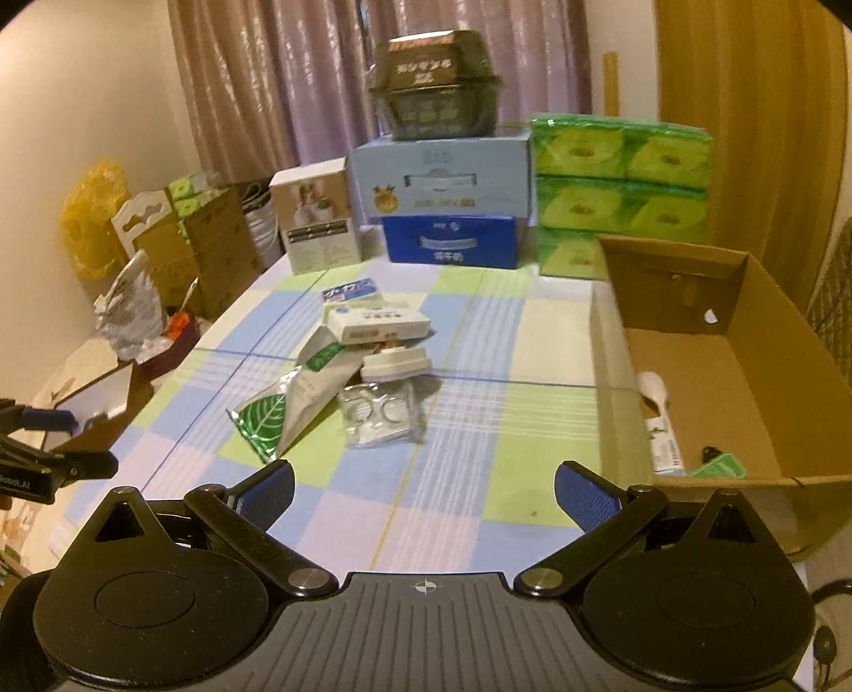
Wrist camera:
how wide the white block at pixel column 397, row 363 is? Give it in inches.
about 1.3 inches

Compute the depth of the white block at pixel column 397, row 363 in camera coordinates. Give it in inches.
about 15.9 inches

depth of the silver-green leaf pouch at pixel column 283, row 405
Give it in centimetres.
about 39.6 centimetres

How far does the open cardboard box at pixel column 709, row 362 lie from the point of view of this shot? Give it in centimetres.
about 40.4 centimetres

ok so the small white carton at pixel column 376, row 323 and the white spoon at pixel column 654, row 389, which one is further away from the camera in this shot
the small white carton

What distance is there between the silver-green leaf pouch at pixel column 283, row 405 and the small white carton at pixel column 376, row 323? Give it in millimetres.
about 143 millimetres

